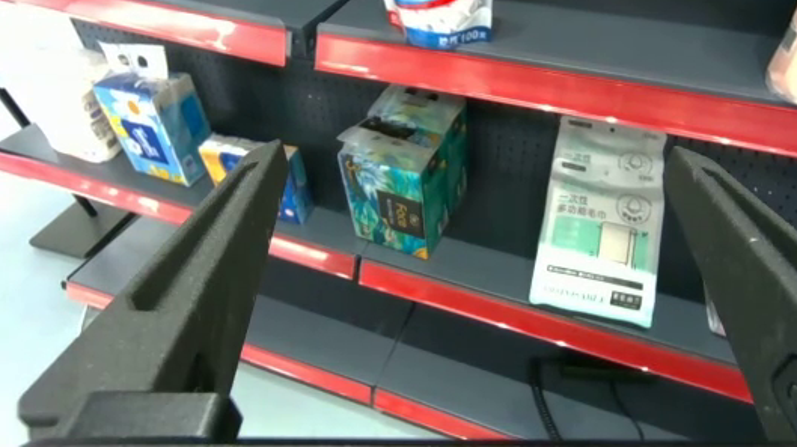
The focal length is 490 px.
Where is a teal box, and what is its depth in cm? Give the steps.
Pixel: (152, 107)
Edge pixels: (137, 75), (193, 182)
Size in the image = √((193 - 137)² + (182 - 75)²) = 121 px
Real size ≈ 19.4 cm
Depth = focal length · real size / size in the image = 490 · 19.4 / 121 = 78.6 cm
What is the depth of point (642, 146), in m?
0.760
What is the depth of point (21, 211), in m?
1.431
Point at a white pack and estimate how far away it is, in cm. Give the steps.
Pixel: (595, 268)
Edge pixels: (546, 211), (660, 231)
Size in the image = √((660 - 546)² + (231 - 211)²) = 116 px
Real size ≈ 16.4 cm
Depth = focal length · real size / size in the image = 490 · 16.4 / 116 = 69.3 cm
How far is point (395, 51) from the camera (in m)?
0.501
